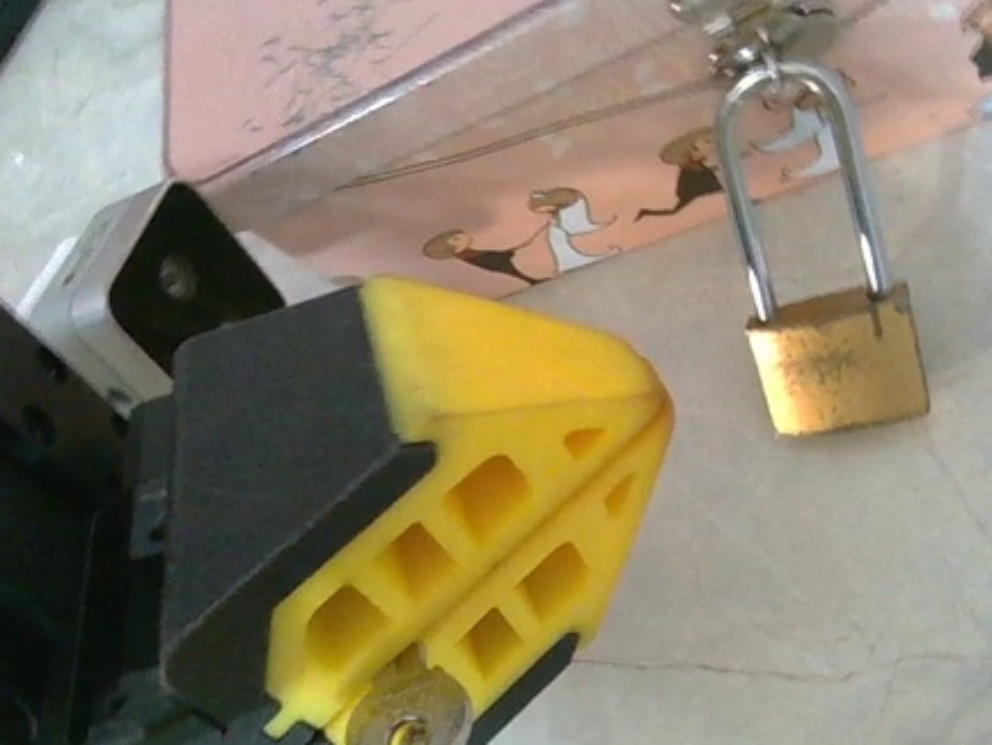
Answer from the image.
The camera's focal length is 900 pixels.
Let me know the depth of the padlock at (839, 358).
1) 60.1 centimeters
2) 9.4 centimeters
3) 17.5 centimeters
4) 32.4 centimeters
3
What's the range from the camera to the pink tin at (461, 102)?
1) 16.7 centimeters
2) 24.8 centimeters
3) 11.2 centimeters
1
